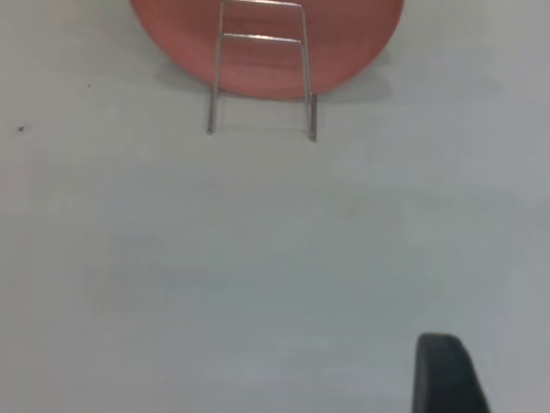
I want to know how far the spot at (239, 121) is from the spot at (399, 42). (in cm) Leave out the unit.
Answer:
17.0
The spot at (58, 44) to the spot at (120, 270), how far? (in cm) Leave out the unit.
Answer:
23.5
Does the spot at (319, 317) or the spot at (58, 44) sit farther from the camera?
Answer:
spot at (58, 44)
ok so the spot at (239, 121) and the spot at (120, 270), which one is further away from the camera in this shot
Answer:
spot at (239, 121)
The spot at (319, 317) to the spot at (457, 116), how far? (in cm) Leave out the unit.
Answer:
21.9
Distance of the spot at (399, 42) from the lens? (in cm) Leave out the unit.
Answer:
59.2
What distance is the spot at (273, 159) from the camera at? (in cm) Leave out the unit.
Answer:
52.1
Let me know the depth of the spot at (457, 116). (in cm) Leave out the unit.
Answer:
54.7
